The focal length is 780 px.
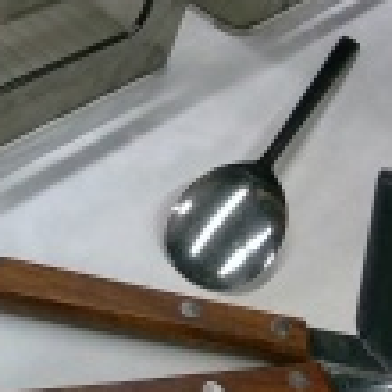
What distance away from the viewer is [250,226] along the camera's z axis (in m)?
0.276

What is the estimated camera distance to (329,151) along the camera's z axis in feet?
1.085

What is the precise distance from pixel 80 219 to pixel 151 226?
25 mm

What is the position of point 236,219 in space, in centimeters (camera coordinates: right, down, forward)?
(1.2, 0.8, 27.5)

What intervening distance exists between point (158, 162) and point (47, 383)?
0.105 m

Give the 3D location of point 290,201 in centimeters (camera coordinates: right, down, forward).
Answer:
(3.3, 0.2, 30.4)

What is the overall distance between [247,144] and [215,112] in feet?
0.068

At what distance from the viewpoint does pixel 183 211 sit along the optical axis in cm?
27.4

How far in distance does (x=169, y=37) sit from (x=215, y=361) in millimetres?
143

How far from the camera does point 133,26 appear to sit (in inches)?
11.72

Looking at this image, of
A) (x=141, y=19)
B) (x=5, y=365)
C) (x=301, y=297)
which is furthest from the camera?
(x=141, y=19)

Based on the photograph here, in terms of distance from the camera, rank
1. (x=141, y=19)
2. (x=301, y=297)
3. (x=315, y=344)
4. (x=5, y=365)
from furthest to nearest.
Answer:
(x=141, y=19), (x=301, y=297), (x=315, y=344), (x=5, y=365)

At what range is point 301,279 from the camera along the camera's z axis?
0.914 ft

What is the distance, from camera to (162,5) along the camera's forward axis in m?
0.301

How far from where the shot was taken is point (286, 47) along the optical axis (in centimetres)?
37.6

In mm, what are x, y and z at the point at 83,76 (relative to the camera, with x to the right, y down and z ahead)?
(-42, -45, 290)

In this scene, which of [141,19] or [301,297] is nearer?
[301,297]

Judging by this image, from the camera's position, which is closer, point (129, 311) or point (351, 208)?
point (129, 311)

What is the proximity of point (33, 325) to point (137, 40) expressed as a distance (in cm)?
12.6

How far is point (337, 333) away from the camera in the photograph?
256mm

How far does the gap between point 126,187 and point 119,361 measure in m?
0.073

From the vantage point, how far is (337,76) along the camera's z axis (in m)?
0.358
